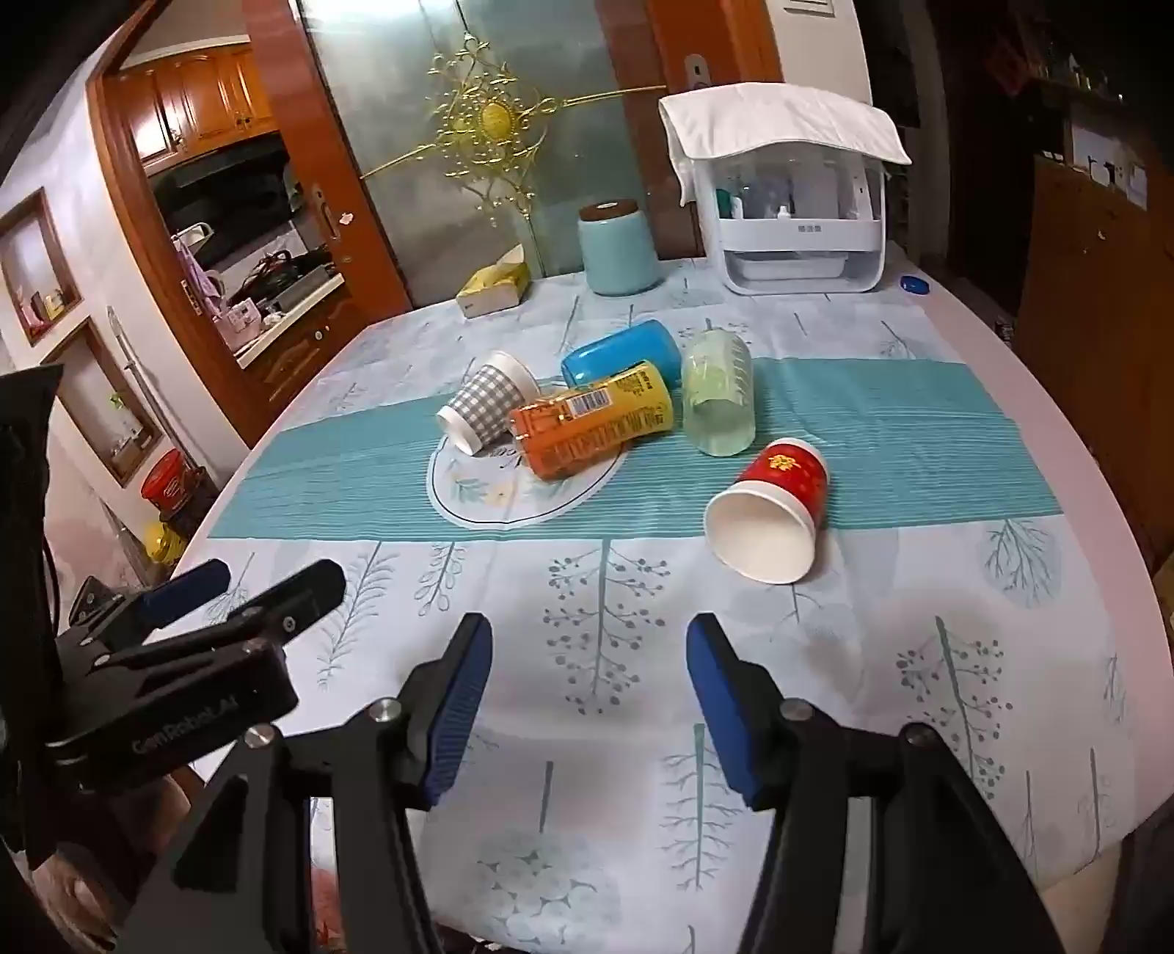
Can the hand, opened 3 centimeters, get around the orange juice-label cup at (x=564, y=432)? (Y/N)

N

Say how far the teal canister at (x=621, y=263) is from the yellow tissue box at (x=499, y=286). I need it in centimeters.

about 20.8 centimeters

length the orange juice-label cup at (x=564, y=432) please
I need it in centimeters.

about 12.4 centimeters

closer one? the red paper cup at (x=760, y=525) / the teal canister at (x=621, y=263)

the red paper cup

